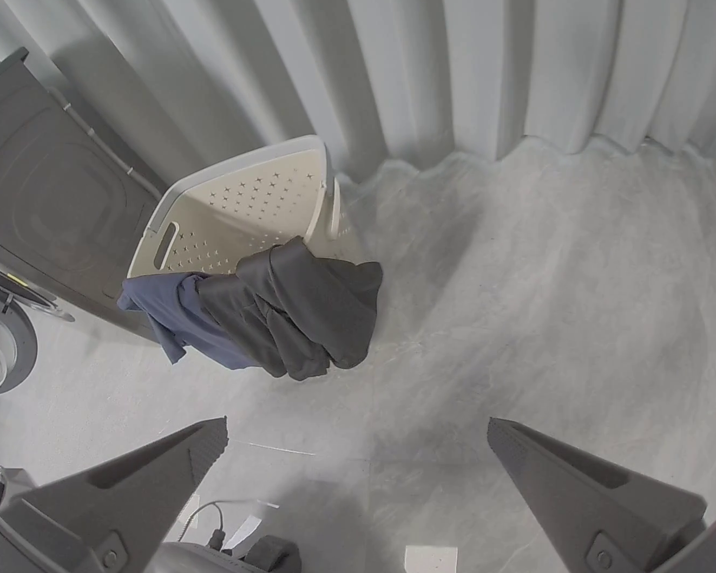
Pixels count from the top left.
Which one's further back, the spot at (597, 342) or the spot at (208, 258)? Reply in plain English.
Answer: Probably the spot at (208, 258).
Say the depth of the spot at (505, 183). Reply in plain English.
Answer: Roughly 72.1 cm from the viewpoint.
How far back from the lens is the spot at (147, 255)? Reply in plain English.
Answer: Around 45.9 cm.
distance camera the spot at (201, 186)
Reply in plain English.
Answer: Estimated at 52.6 cm.
Estimate how far from the lens the spot at (609, 308) is. Reply in plain English.
Answer: The depth is 49.6 cm.
